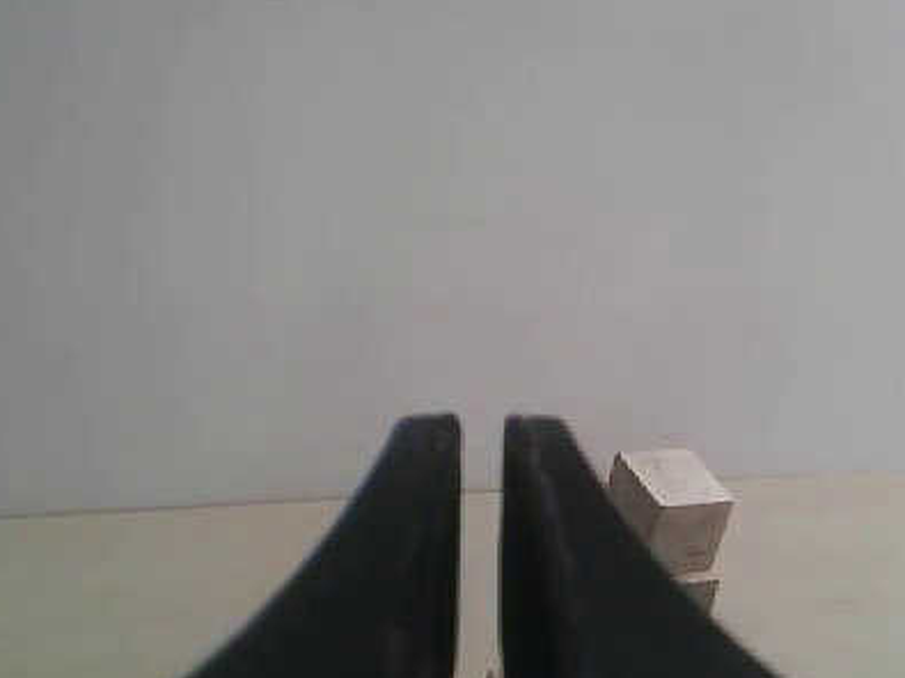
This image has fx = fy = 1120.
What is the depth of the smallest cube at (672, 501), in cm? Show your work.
Actual size ≈ 5.9 cm
Edges: (631, 451), (716, 555)
Apparent size = sqrt((716 - 631)^2 + (555 - 451)^2) = 134 px
Depth = focal length * actual size / apparent size = 1120 * 5.9 / 134 = 49.3 cm
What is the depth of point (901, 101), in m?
0.794
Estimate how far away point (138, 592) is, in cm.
68.6
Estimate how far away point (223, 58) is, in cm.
64.1
